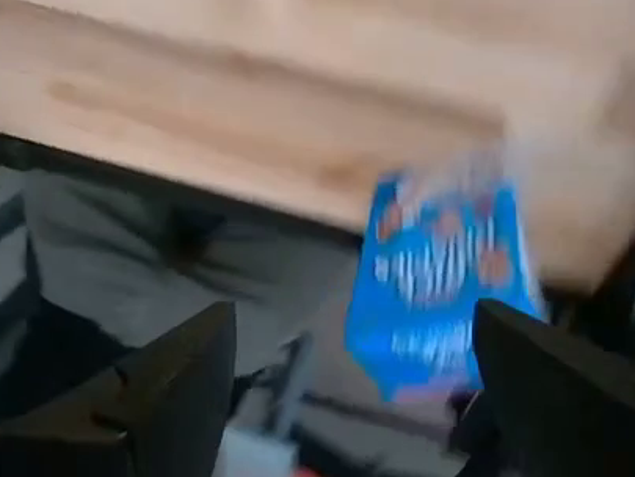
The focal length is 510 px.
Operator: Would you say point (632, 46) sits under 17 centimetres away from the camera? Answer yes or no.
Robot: no
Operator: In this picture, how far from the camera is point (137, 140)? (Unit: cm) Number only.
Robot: 31.9
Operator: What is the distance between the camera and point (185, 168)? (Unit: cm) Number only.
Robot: 32.4
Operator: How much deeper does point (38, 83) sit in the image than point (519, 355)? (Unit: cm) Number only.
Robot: 22.3
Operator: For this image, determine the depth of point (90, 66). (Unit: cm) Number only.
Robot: 29.4
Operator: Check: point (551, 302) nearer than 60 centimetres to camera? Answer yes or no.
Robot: yes
